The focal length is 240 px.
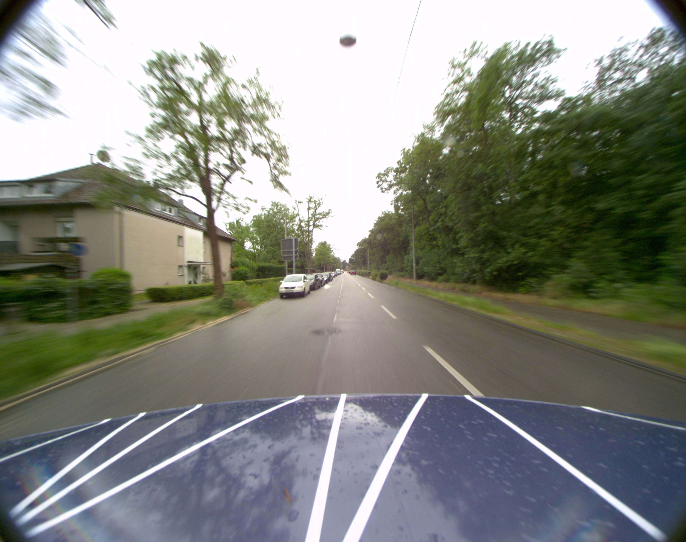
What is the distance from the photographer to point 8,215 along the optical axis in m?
16.0

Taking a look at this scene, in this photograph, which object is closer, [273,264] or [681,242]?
[681,242]

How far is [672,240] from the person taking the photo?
1044cm

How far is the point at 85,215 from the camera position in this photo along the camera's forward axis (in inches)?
612

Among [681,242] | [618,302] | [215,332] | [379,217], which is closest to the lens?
[215,332]

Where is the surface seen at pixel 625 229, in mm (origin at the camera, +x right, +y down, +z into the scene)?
(14341, -2242, 12276)

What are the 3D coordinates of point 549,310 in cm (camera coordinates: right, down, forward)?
(881, 155, 1034)

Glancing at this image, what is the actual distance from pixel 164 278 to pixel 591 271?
27.7 m

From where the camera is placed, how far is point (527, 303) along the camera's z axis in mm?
12053

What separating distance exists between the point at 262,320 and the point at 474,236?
15.5 m

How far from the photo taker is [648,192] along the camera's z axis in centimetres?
1112

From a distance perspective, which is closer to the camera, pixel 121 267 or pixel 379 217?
pixel 121 267

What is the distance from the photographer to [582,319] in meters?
8.38

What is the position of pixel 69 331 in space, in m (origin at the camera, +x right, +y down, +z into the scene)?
(-8.40, 1.76, 7.36)

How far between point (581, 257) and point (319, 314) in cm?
1414

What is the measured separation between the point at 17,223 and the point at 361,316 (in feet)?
82.1

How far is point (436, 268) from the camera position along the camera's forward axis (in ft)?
93.9

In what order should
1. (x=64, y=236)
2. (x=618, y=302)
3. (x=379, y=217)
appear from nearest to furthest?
(x=618, y=302)
(x=64, y=236)
(x=379, y=217)

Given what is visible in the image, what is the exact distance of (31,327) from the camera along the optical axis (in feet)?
26.5

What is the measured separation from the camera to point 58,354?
471 centimetres

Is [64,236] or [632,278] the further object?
[64,236]

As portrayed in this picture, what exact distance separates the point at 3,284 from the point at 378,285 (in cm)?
2229

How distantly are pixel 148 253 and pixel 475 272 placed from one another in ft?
80.3
